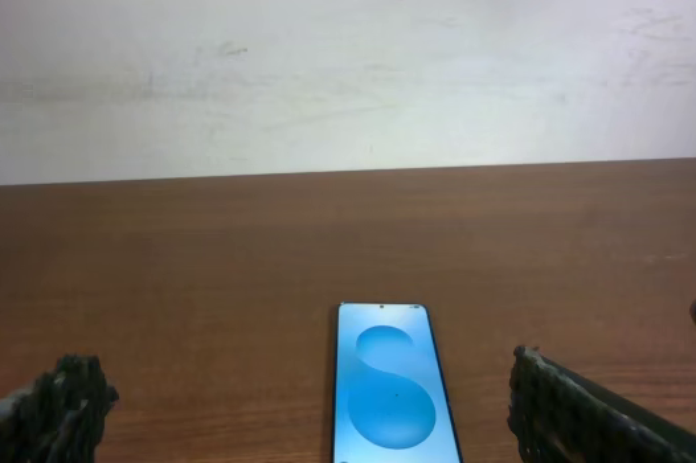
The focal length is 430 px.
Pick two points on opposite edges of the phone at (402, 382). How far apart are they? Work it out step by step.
True size: about 7.4 cm
Opposite edges: (335, 382), (443, 382)
Size in pixels = 443 - 335 = 108 px
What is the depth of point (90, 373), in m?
0.093
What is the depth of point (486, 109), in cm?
59.5
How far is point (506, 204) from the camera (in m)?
0.532
